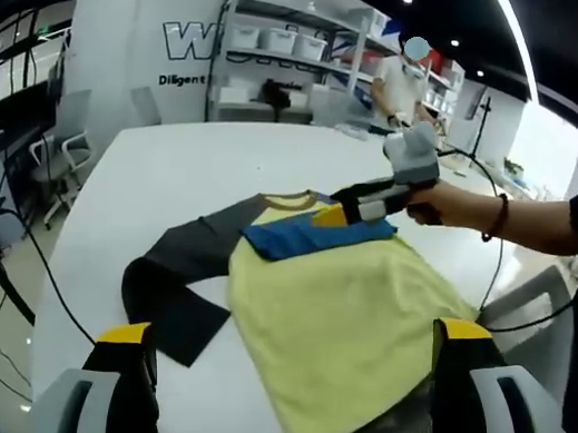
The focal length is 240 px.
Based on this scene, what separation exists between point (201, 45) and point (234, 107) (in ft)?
3.16

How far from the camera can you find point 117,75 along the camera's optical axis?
150.1cm

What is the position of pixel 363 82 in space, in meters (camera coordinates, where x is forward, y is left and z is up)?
(3.096, -1.134, 2.067)

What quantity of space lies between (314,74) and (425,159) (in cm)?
309.5

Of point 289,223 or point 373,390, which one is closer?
point 373,390

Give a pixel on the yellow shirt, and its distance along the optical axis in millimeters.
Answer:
(346,320), 272 millimeters

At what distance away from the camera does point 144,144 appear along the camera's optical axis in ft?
2.26

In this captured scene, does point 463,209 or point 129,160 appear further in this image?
point 129,160

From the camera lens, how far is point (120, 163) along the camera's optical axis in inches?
21.42

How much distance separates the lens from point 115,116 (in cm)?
172.4

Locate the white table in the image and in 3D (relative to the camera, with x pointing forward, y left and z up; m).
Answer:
[157,175], at (0.512, 0.324, 0.102)

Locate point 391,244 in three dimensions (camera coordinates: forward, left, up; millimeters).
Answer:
(423, -197, -53)

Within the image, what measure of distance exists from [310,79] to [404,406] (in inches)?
129.35

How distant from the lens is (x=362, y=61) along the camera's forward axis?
2.66 m

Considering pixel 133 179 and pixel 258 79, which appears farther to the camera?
pixel 258 79

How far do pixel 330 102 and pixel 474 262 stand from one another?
2405 millimetres

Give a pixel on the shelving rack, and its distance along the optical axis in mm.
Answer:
[291, 58], 1895 mm

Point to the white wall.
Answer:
(146, 41)

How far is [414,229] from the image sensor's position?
0.50 metres

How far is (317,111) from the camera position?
2.35m

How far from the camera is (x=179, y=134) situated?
82.0 cm
